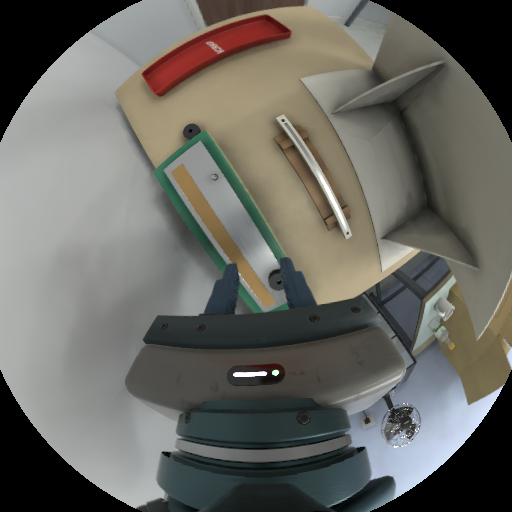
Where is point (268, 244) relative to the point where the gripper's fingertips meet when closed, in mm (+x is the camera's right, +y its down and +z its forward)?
(13, -28, 57)

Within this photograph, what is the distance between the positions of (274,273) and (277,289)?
2.4 cm

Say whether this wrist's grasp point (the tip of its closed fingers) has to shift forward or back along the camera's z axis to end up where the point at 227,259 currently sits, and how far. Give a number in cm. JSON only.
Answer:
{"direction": "forward", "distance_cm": 5.4}

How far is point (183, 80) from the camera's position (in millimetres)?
157

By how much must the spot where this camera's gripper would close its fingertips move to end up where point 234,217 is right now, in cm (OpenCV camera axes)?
(-2.9, -5.9, 3.3)

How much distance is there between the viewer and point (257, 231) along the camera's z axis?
0.665 ft

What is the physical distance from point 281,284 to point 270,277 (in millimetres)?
18

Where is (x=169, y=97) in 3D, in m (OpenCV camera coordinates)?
(-0.152, -0.278, 0.174)

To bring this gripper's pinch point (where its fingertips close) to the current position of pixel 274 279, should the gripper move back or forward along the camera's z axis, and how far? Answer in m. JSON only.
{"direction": "forward", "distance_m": 0.048}

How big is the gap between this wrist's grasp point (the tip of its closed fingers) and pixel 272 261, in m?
0.06

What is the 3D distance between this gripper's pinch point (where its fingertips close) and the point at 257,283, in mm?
73

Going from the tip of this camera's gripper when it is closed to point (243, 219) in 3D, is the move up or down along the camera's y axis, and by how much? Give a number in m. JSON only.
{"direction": "up", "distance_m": 0.056}

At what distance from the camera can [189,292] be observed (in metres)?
0.21

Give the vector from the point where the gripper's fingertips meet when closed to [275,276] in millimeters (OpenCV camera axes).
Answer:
(21, 13, 46)

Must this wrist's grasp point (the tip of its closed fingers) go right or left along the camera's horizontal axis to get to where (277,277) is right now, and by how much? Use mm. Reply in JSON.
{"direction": "right", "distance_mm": 24}

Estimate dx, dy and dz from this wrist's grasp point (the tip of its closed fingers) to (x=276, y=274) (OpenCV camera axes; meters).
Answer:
(0.022, 0.010, 0.045)

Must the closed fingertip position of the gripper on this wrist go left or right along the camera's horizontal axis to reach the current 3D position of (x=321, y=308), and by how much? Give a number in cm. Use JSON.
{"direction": "right", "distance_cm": 2.7}

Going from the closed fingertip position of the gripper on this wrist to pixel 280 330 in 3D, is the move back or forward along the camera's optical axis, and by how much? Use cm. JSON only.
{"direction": "back", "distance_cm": 10.0}

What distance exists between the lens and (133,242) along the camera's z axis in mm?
158
